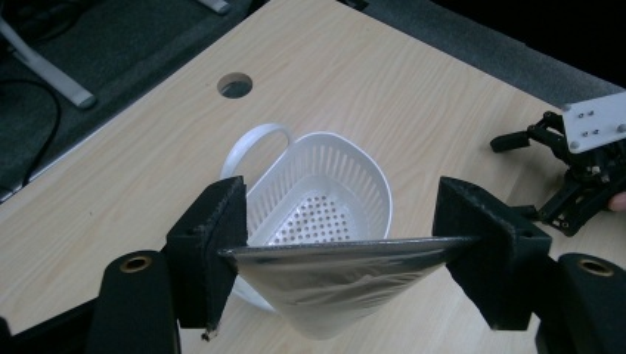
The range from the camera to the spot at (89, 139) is 0.402 m.
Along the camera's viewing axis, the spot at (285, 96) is 0.445 m out.
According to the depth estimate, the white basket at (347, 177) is 0.333 m from the camera.
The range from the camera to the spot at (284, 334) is 0.308 m.
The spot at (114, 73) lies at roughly 1.287 m from the camera.
